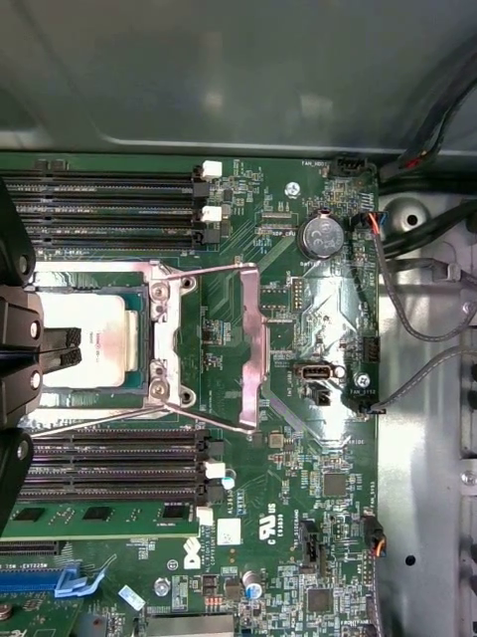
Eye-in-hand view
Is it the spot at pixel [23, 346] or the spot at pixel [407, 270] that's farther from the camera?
The spot at pixel [407, 270]
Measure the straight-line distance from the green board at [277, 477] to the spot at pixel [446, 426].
Roughly 9.8 centimetres
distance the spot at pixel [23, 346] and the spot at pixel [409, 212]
Roughly 20.0 centimetres
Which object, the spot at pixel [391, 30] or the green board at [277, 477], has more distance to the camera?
The green board at [277, 477]
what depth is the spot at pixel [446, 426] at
Roughly 21.3 centimetres
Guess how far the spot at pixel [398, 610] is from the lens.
Roughly 21.1 centimetres
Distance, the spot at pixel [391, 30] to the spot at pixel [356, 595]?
Roughly 23.8 centimetres
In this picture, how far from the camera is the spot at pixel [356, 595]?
Roughly 19.6 centimetres
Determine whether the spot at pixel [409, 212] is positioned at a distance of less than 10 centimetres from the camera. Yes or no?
No
